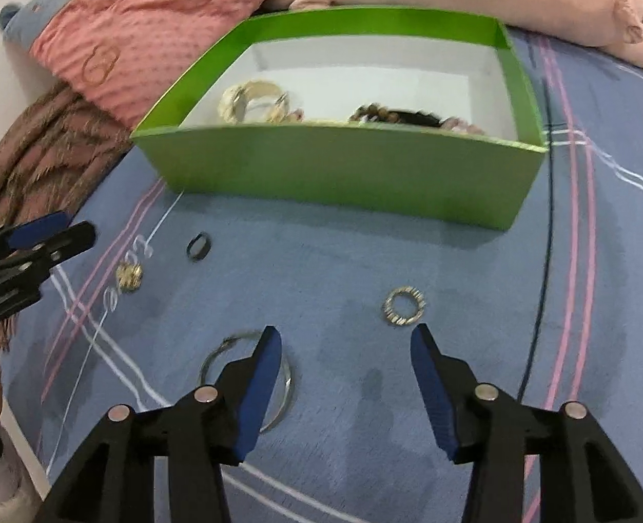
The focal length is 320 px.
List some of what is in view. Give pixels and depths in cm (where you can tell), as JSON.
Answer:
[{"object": "small silver ring", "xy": [403, 306]}, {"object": "black ring", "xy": [198, 245]}, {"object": "large silver hoop", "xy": [288, 388]}, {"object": "dark bead bracelet", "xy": [394, 115]}, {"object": "green box", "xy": [353, 174], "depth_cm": 17.7}, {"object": "gold flower charm", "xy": [128, 274], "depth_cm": 21.2}]

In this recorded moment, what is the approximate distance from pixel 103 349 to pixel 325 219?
0.658ft

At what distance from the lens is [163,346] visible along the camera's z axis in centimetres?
19.1

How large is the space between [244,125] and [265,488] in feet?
0.66

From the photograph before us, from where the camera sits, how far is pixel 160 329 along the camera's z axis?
19.8 cm

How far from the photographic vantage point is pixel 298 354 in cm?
17.3

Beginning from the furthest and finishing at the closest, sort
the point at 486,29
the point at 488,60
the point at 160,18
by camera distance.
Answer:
the point at 160,18, the point at 488,60, the point at 486,29

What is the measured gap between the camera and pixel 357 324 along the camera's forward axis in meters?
0.17

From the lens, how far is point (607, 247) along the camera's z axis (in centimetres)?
15.5

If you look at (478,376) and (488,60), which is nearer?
(478,376)

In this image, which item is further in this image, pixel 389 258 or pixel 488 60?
pixel 488 60

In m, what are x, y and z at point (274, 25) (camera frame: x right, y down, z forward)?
(-0.057, -0.256, 0.273)

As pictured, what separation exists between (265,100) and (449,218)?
22.5 cm

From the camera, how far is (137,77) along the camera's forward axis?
0.28 meters

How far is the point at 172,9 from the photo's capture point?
32.0 centimetres

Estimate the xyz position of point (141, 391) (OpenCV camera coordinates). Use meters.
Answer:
(-0.125, 0.089, 0.178)

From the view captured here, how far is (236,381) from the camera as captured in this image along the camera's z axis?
85 mm
